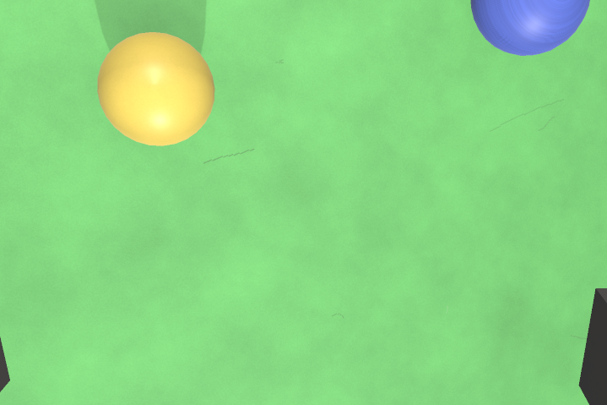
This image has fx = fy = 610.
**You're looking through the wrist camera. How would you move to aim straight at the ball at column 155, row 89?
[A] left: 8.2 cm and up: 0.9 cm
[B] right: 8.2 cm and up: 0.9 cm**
A

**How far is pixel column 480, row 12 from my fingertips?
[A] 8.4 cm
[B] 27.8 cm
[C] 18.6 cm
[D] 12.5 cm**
B

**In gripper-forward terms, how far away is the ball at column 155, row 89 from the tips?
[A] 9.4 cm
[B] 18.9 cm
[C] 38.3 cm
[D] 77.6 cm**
B

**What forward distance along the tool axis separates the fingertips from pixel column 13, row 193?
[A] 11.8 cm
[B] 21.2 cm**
B

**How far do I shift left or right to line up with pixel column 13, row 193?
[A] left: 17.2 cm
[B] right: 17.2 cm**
A

